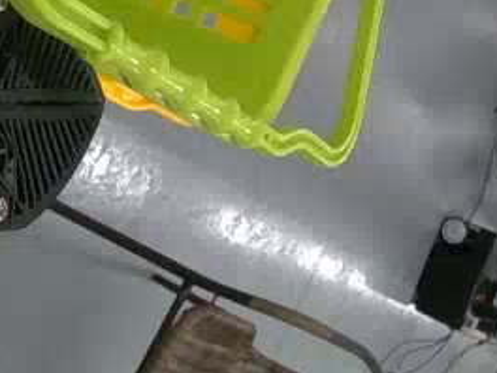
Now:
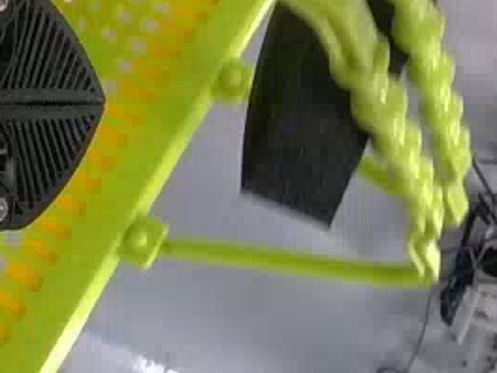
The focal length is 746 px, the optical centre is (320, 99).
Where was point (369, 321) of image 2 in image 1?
[436, 171]
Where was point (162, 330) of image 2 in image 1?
[251, 166]
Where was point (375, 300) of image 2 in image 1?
[442, 151]
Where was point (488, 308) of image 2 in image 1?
out of view
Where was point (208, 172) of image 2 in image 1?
hidden
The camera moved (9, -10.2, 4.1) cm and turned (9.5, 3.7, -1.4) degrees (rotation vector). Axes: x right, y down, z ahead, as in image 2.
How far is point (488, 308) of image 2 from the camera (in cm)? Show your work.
In image 1: out of view, so can't triangulate
Depth by eye ≈ 659.1 cm
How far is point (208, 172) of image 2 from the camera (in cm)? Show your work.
In image 1: hidden, so can't triangulate
Depth by eye ≈ 209.2 cm
